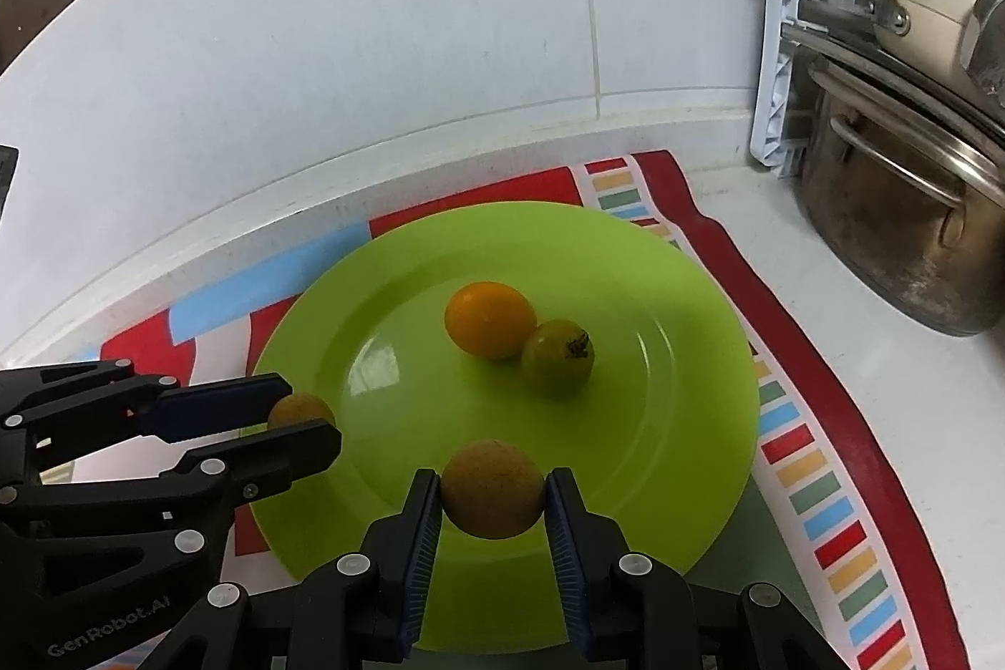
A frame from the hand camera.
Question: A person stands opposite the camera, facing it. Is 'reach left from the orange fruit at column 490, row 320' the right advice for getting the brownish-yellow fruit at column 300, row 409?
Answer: No.

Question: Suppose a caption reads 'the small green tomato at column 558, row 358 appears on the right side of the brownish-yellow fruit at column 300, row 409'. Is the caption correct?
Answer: Yes.

